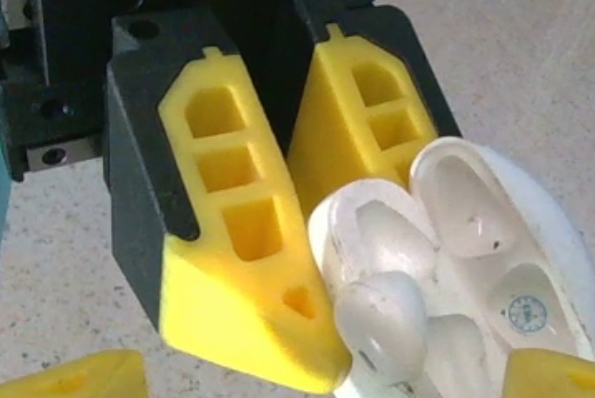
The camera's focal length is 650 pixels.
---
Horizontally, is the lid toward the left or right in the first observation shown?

right

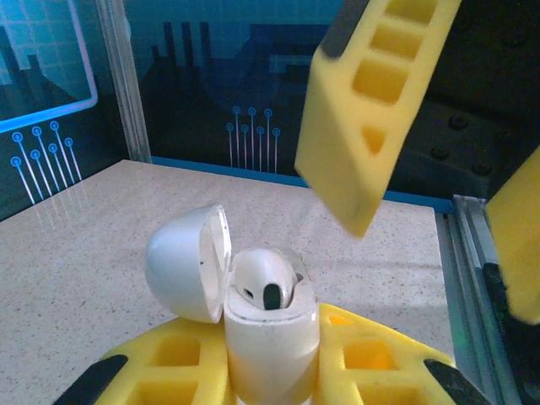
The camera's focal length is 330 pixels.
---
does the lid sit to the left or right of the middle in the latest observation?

left

